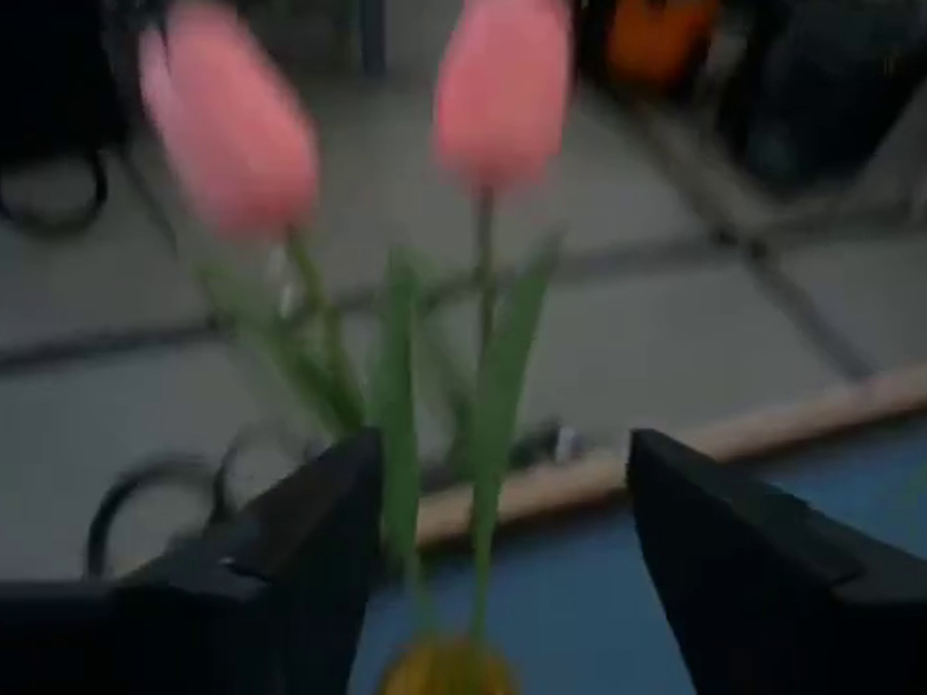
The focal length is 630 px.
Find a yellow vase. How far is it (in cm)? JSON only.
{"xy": [443, 667], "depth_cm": 23.9}
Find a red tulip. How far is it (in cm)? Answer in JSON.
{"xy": [232, 126], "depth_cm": 12.8}
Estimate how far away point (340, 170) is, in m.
2.10
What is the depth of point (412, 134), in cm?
229.4
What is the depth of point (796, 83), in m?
2.17
